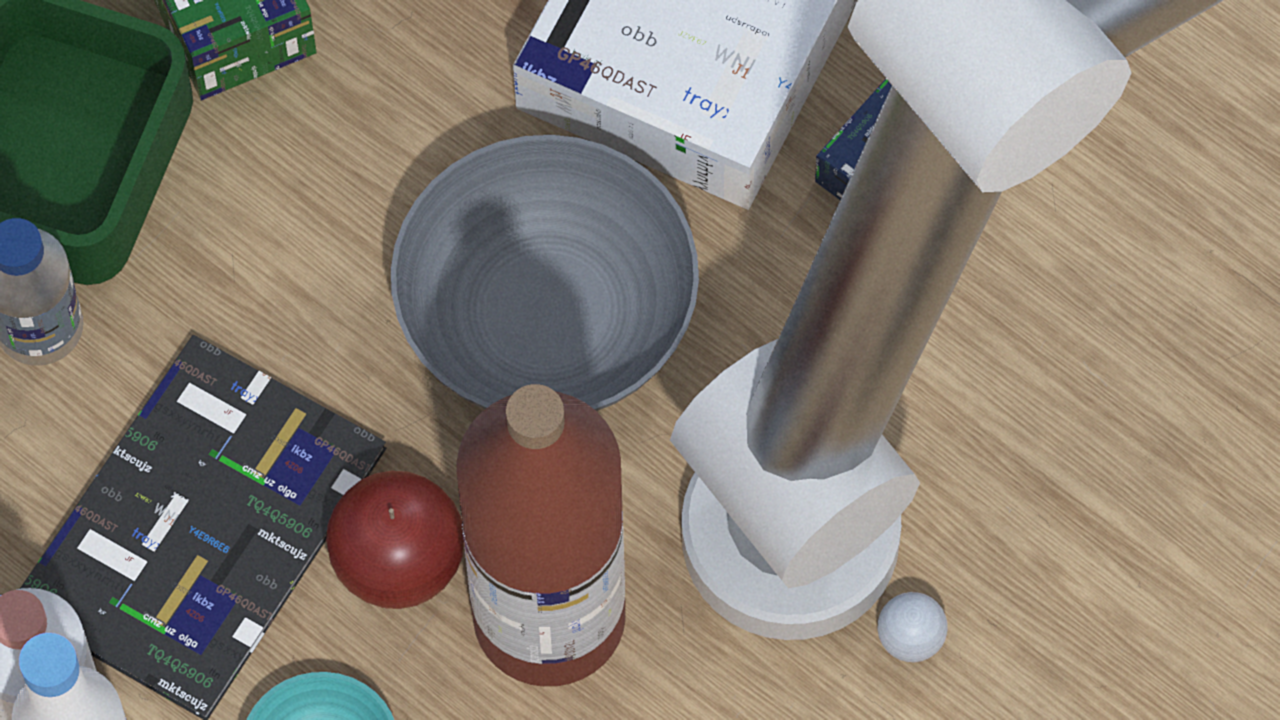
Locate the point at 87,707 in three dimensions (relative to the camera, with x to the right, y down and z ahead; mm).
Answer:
(-296, 186, 2786)

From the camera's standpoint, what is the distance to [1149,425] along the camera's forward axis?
303.2cm

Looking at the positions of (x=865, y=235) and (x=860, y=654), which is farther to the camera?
(x=860, y=654)

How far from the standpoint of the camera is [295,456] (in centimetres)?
301.7

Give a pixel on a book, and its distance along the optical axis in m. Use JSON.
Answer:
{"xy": [202, 524], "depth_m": 3.001}

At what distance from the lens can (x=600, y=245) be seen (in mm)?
3071

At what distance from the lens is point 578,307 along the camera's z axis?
305.9 cm

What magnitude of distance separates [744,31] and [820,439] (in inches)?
13.87

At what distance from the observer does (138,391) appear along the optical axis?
3.04m

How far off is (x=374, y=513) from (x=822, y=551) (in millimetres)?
260

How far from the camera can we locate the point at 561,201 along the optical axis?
307.2 cm

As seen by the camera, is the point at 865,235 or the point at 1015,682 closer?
the point at 865,235

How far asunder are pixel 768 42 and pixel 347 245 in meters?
0.28

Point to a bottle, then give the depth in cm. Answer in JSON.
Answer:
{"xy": [36, 296], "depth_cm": 297.2}

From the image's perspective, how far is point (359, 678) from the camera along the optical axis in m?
2.98

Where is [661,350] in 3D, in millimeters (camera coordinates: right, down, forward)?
(12, -6, 3018)

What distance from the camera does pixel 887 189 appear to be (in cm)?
262.3

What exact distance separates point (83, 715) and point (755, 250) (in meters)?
0.53
